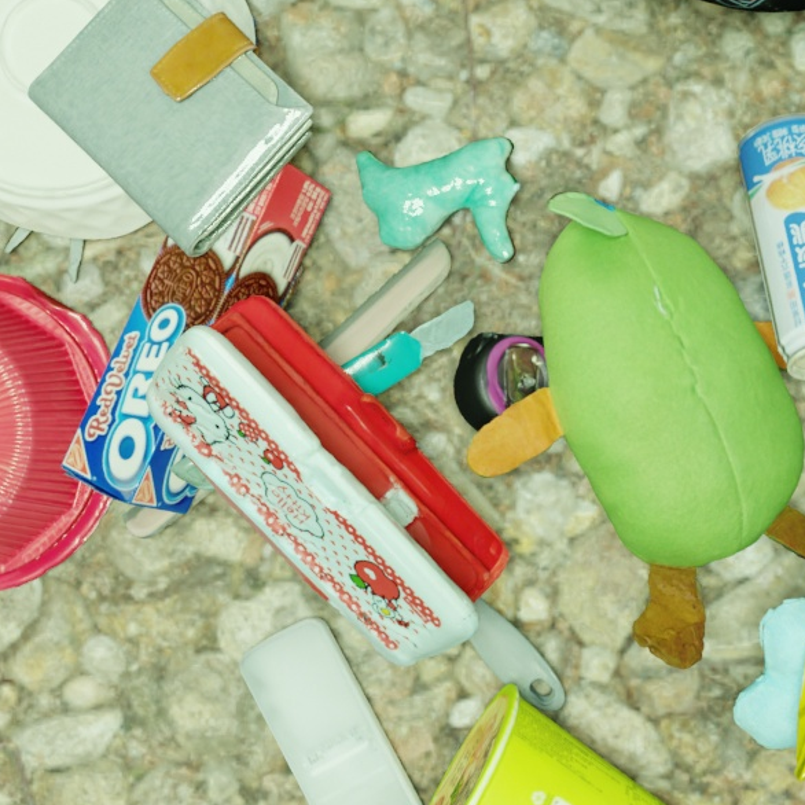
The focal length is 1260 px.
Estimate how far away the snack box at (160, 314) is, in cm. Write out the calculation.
Edge pixels: (285, 166), (128, 504)
Real span across the view ≈ 20.8 cm
Span in pixels = √((285 - 128)² + (504 - 166)²) = 373 px
Distance from the camera = focal length × real span / span in pixels = 1260 × 20.8 / 373 = 70.3 cm
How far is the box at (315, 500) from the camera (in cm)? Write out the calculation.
Edge pixels: (184, 334), (480, 630)
Real span across the view ≈ 20.9 cm
Span in pixels = √((480 - 184)² + (630 - 334)²) = 419 px
Distance from the camera = focal length × real span / span in pixels = 1260 × 20.9 / 419 = 62.8 cm
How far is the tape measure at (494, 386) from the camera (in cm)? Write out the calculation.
Edge pixels: (479, 333), (479, 429)
Real span across the view ≈ 5.3 cm
Span in pixels = 429 - 333 = 96 px
Distance from the camera = focal length × real span / span in pixels = 1260 × 5.3 / 96 = 69.6 cm
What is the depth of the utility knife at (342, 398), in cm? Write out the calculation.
Edge pixels: (204, 328), (468, 328)
Real span across the view ≈ 14.4 cm
Span in pixels = 468 - 204 = 264 px
Distance from the camera = focal length × real span / span in pixels = 1260 × 14.4 / 264 = 68.7 cm
